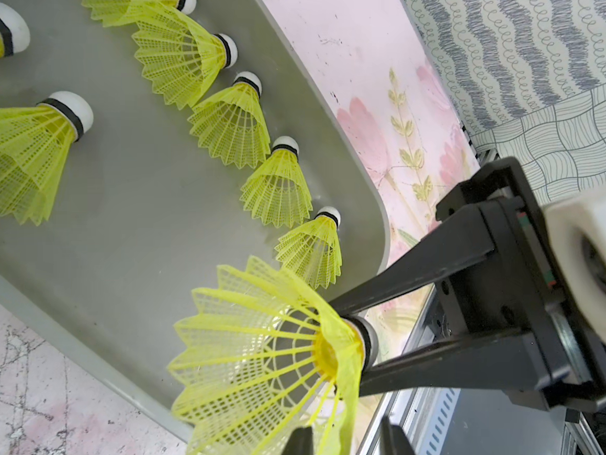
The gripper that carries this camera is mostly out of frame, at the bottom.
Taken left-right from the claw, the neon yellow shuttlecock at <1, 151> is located 17.0 cm left.
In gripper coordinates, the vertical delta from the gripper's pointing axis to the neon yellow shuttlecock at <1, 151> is 5.0 cm up.
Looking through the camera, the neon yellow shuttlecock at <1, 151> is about 17.3 cm away.
